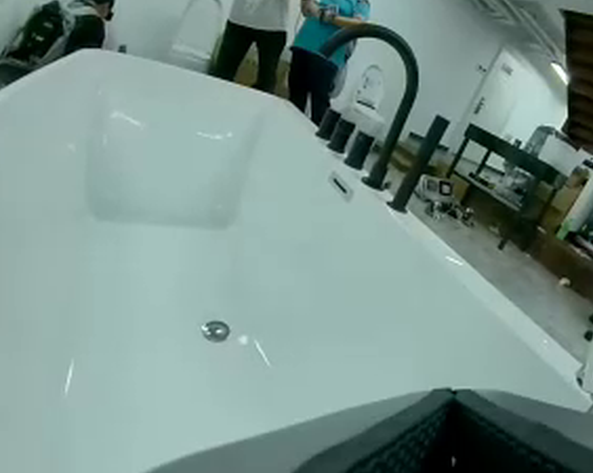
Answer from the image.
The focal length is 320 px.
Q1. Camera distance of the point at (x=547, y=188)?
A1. approx. 2.40 meters

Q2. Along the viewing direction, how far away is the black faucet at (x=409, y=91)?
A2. approx. 0.55 meters

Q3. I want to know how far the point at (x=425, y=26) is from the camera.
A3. approx. 3.80 meters

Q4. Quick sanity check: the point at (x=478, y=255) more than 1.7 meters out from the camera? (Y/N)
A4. Y

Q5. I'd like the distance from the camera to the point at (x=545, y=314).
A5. approx. 1.63 meters

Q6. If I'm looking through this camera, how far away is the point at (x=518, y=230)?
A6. approx. 2.62 meters

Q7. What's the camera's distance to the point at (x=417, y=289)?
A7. approx. 0.48 meters

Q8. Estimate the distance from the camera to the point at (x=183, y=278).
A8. approx. 0.96 meters

